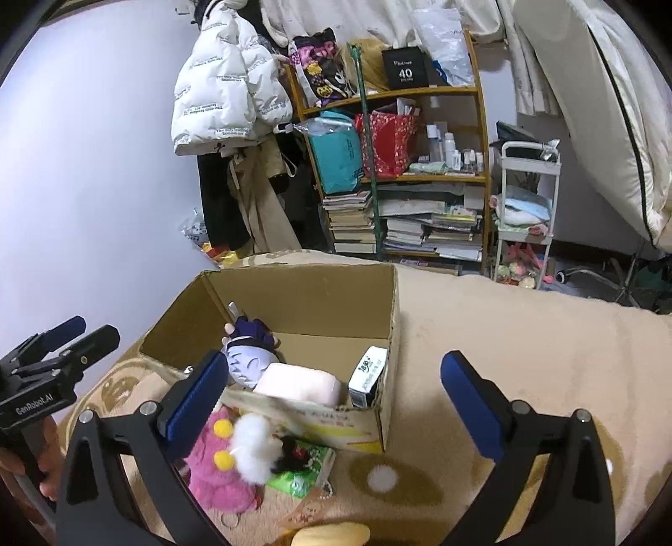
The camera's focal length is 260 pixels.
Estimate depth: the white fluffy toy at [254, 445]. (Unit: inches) Its depth is about 6.0 inches.
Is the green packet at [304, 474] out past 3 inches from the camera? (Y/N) Y.
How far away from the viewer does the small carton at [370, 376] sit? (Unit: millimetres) Approximately 194 millimetres.
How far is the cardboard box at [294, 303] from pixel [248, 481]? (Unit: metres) Estimated: 0.201 metres.
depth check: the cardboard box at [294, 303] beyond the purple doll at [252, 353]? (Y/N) Y.
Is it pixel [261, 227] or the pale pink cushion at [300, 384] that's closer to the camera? It looks like the pale pink cushion at [300, 384] is nearer.
